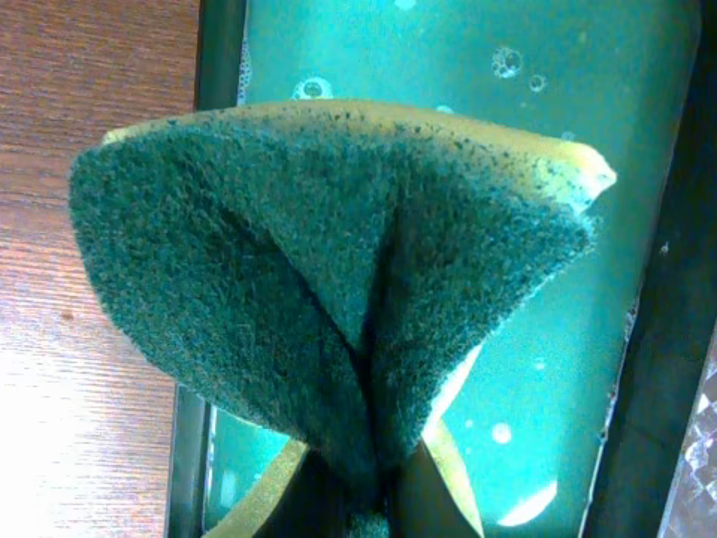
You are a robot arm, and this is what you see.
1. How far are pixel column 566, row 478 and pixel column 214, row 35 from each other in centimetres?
22.9
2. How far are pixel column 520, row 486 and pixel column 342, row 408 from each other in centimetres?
18.4
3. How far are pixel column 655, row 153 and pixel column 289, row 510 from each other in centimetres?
20.2
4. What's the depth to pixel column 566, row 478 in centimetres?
21.9
